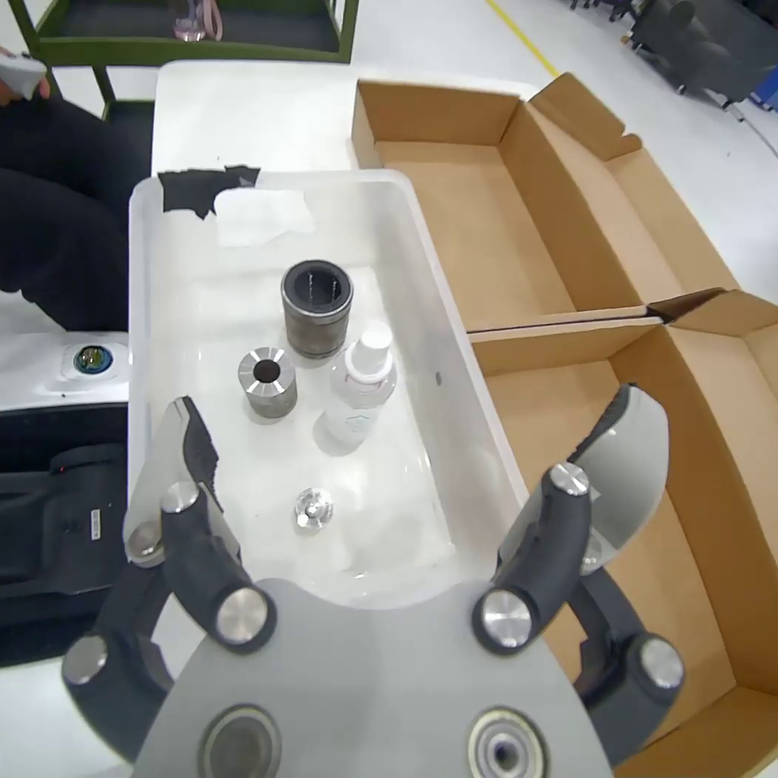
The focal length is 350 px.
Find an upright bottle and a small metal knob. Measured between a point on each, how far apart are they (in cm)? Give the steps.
Upright bottle: at (362, 394), depth ≈ 19.6 cm
Small metal knob: at (314, 507), depth ≈ 24.7 cm
Gap in the image plane ≈ 9.2 cm
Depth gap = 24.7 - 19.6 = 5.1 cm
Total distance = sqrt(gap in the image plane^2 + depth gap^2) = sqrt(9.2^2 + 5.1^2) = 10.5 cm
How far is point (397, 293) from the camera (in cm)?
31.9
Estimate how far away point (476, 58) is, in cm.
189.1
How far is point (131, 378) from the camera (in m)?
0.179
